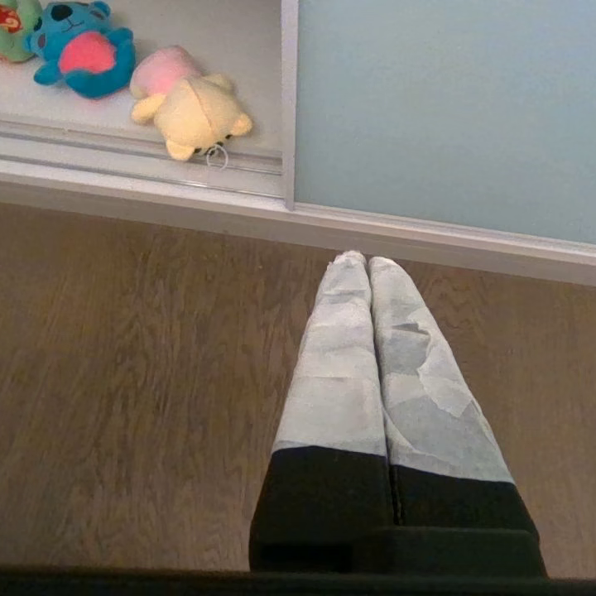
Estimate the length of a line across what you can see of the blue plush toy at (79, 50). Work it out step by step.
True span ≈ 15.8 cm
Edge pixels: (32, 51), (134, 49)
Span in the image = √((134 - 32)² + (51 - 49)²) = 102 px
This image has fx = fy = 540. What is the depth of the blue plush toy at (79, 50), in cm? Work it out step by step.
Depth = focal length × true span / span in the image = 540 × 15.8 / 102 = 83.6 cm
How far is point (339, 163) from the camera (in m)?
0.666
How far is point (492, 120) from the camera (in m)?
0.573
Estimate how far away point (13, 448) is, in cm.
67.7
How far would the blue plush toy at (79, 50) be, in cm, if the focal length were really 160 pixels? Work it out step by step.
Depth = focal length × true span / span in the image = 160 × 15.8 / 102 = 24.8 cm
